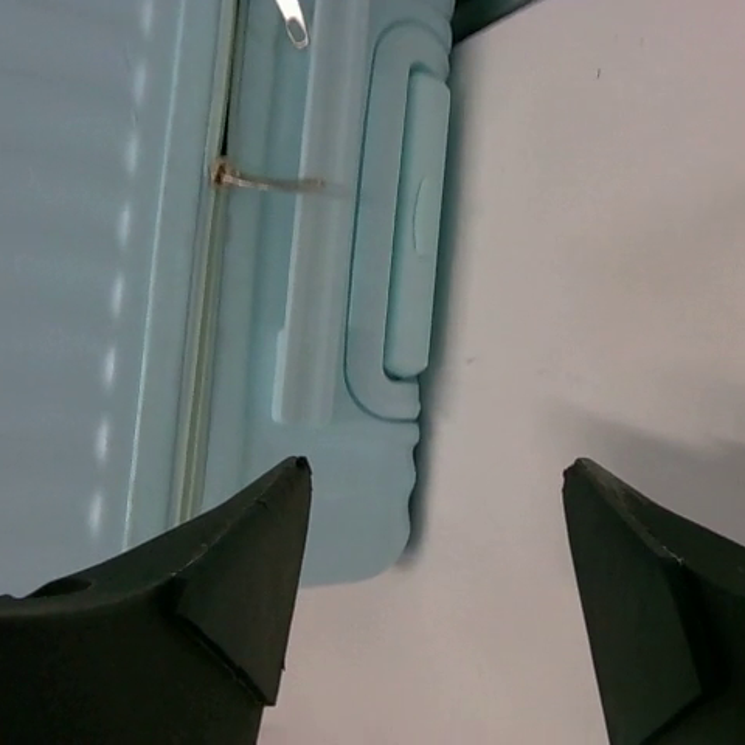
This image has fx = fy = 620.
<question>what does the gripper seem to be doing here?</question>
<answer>maybe reaching for the blue case</answer>
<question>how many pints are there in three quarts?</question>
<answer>six pints</answer>
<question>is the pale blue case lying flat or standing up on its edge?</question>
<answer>lying flat</answer>
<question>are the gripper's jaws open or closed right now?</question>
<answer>open</answer>
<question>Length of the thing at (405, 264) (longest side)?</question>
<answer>0.153m</answer>
